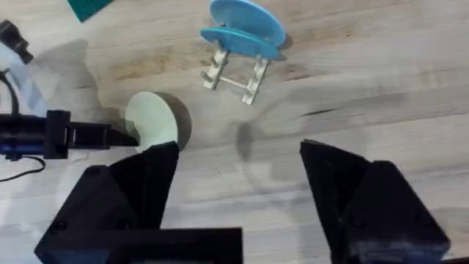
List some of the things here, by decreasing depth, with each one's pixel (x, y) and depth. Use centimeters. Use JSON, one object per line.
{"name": "blue plate", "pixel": [231, 39], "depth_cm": 36.4}
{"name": "blue plate", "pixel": [245, 15], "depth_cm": 35.6}

